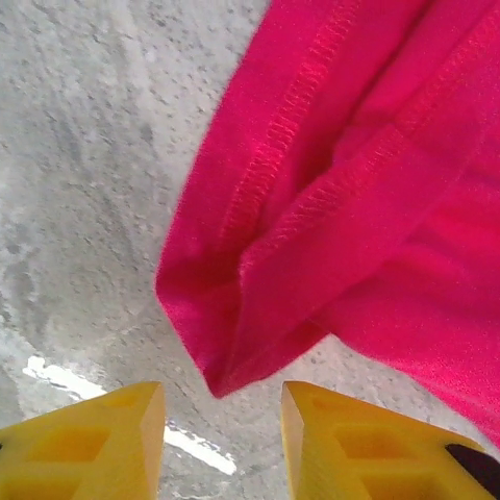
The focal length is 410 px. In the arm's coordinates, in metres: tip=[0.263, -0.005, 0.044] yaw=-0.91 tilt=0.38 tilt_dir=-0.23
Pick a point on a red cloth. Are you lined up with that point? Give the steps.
Red cloth: pixel (363, 203)
Going straight down, the gripper lands at: (190, 346)
Gap right in the picture: about 0.041 m
Gap up in the picture: about 0.043 m
Picture right, in the arm's axes = (cos(yaw), sin(yaw)) = (cos(-0.91), sin(-0.91)) = (0.614, -0.790)
Picture up, in the arm's axes = (-sin(yaw), cos(yaw)) = (0.790, 0.614)
Move = gap right * picture right + gap up * picture up = 0.041 * (0.614, -0.790) + 0.043 * (0.790, 0.614) = (0.059, -0.006) m
Goal = tip + move = (0.263, -0.005) + (0.059, -0.006) = (0.322, -0.011) m
Distance to move = sqrt(0.059^2 + (-0.006)^2) = 0.059 m
Lined up (within 0.02 m)? 0.059 >= 0.02, so no
